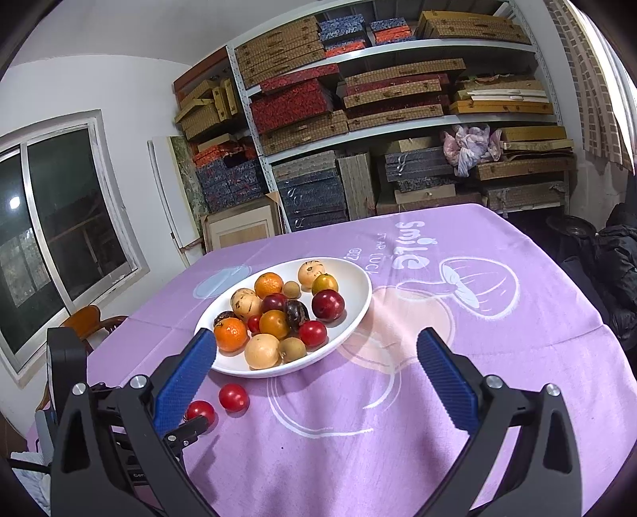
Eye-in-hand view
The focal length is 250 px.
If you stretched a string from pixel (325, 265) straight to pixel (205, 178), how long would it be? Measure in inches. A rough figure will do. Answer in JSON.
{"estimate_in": 64}
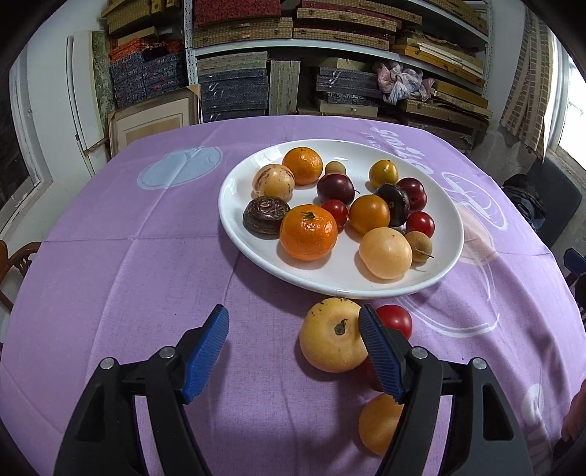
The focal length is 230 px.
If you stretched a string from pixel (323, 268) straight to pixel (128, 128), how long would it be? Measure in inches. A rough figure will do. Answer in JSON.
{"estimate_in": 57}
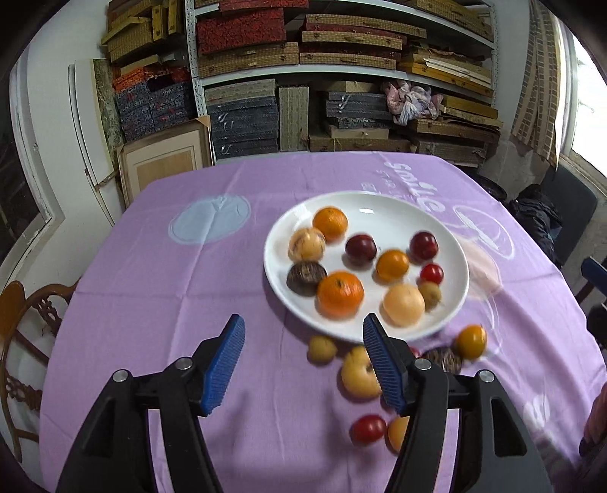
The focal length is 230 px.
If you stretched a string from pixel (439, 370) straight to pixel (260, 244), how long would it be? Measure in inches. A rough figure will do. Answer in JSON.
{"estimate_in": 12}
